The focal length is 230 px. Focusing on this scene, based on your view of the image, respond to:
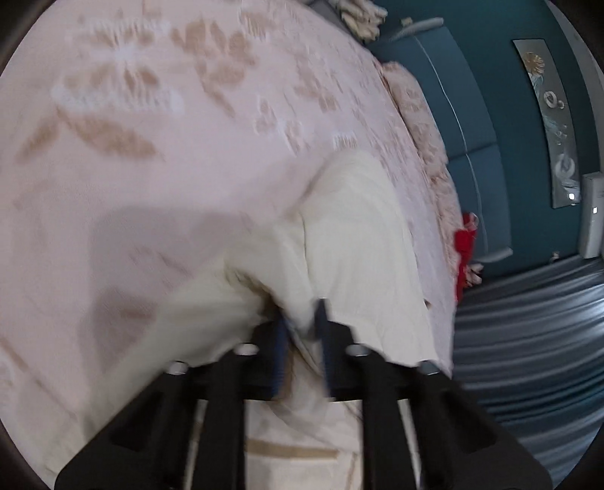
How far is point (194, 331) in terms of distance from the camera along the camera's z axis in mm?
98

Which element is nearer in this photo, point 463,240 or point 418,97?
point 418,97

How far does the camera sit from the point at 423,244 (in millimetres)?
626

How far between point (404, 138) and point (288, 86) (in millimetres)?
789

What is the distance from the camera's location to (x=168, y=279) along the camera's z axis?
0.329 feet

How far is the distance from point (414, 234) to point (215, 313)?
0.545 meters

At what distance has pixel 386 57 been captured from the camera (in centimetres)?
102.2

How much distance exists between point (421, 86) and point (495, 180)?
0.877 meters

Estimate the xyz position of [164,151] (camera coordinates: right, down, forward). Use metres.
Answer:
(-0.076, -0.052, 0.105)

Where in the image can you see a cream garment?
[355, 233]

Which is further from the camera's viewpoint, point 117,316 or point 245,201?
point 245,201

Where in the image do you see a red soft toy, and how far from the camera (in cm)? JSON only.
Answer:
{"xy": [466, 241], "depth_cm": 122.3}

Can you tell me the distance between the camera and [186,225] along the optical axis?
113mm

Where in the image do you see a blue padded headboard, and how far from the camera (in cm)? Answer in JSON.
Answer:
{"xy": [464, 113], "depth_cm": 107.0}

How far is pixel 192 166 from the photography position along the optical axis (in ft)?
0.392

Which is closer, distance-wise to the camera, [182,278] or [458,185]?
[182,278]

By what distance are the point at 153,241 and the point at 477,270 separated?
238.6cm

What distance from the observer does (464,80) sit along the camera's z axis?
0.938 m

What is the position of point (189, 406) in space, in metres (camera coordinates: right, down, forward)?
(-0.036, 0.051, 0.054)

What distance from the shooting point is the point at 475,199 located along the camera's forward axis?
1334 mm

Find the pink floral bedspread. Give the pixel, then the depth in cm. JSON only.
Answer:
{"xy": [150, 113], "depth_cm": 9.7}
